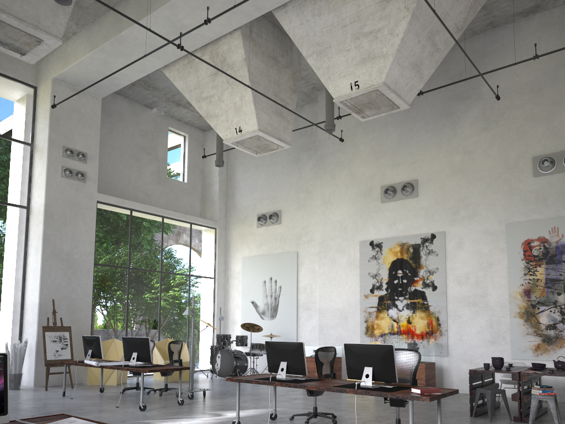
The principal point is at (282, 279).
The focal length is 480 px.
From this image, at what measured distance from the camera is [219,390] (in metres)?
11.5

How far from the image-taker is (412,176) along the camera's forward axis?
12454 mm

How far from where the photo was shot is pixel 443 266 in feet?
38.5

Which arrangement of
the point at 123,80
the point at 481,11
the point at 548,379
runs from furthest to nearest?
the point at 123,80, the point at 481,11, the point at 548,379

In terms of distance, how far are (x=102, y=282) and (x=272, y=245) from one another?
54.7 ft

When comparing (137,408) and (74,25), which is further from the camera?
(74,25)

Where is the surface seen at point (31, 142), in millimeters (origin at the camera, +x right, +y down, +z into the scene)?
(-6586, -3589, 12727)

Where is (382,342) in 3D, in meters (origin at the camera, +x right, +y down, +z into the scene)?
(2.59, 1.64, 12.59)

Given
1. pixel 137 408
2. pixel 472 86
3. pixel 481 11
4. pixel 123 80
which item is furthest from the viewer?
pixel 123 80

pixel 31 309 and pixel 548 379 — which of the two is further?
pixel 31 309

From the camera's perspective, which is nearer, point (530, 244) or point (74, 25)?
point (530, 244)

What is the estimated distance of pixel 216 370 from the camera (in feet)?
45.0

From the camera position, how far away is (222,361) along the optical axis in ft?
44.8

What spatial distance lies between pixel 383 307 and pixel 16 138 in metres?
23.4

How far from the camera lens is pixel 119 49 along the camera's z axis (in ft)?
36.6

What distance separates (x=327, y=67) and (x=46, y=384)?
922cm

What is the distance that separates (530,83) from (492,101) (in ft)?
2.75

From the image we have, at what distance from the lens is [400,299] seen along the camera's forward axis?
12.4 m

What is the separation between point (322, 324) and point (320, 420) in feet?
20.3

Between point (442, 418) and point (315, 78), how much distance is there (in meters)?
10.0

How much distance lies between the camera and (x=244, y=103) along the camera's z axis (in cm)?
1078

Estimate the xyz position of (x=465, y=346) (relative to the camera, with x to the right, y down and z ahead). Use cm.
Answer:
(426, 157, 1129)

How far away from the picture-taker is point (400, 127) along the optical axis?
12788mm
